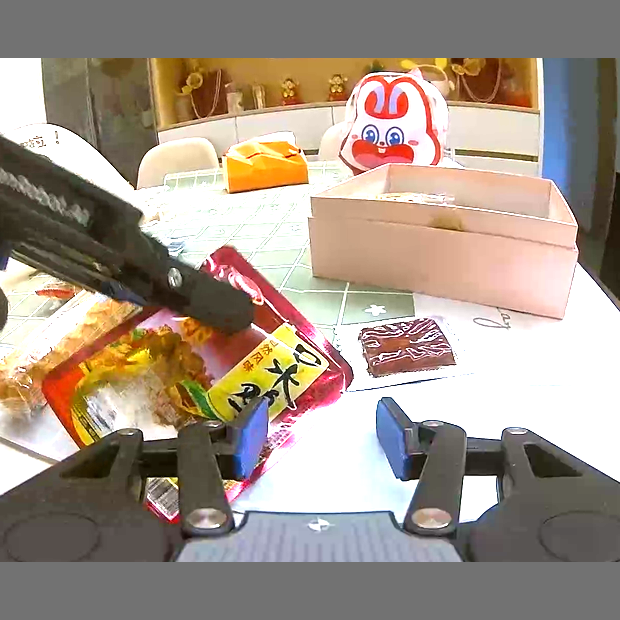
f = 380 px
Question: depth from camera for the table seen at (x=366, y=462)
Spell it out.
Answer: one hundred fifty millimetres

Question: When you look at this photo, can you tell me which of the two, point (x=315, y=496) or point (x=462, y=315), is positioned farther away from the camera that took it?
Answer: point (x=462, y=315)

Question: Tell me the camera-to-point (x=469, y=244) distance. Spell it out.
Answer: two hundred forty-two millimetres

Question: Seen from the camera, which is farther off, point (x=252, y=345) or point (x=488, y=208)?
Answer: point (x=488, y=208)

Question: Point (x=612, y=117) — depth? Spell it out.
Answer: one thousand nine hundred sixty-five millimetres

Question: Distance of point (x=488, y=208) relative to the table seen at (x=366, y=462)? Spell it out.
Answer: three hundred forty-six millimetres

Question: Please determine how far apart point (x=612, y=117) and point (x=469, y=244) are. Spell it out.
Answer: three thousand one hundred sixty-two millimetres

